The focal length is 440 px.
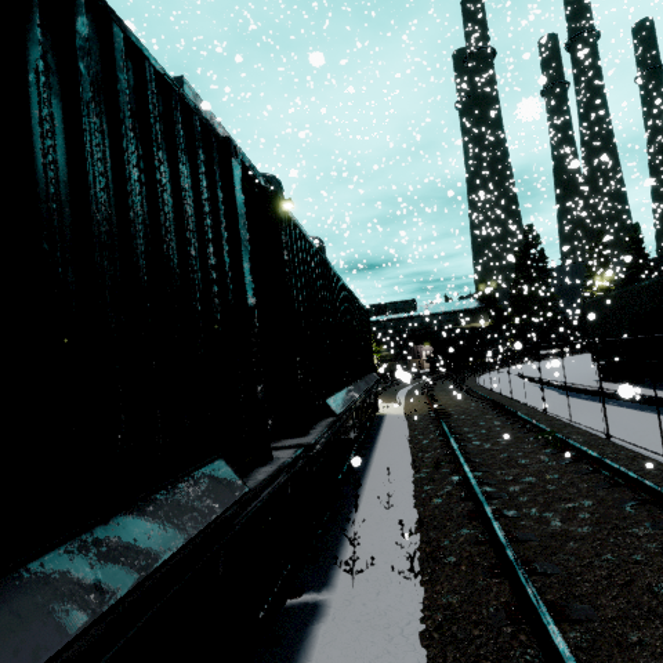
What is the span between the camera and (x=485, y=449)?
9.04 metres

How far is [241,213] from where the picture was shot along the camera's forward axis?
12.3ft

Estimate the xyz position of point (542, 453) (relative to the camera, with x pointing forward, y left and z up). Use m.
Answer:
(8.05, -4.05, -2.35)

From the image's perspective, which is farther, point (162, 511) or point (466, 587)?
point (466, 587)

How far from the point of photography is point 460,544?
189 inches

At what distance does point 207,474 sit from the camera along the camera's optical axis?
2.55 metres

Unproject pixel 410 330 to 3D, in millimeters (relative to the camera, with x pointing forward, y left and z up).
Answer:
(61661, -11478, 25)

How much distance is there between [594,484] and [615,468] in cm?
39

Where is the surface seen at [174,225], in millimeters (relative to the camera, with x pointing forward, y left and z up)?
(2781, 927, 633)

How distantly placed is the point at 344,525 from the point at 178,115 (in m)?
4.97

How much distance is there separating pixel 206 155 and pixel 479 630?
4.18 meters

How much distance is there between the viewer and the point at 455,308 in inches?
2436

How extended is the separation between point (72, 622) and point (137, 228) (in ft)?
5.52

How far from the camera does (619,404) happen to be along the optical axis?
14853mm

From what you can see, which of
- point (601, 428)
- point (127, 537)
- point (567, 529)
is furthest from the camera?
point (601, 428)

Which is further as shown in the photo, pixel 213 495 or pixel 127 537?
pixel 213 495

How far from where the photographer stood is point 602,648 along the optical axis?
286 centimetres

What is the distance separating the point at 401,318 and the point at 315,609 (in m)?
59.2

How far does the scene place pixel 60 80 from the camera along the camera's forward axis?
1.98 meters

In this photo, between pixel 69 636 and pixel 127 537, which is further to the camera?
pixel 127 537

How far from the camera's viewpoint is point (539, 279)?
6477cm

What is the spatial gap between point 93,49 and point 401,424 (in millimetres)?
13242

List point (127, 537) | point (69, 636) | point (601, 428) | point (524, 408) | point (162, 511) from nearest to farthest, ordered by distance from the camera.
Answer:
point (69, 636) → point (127, 537) → point (162, 511) → point (601, 428) → point (524, 408)
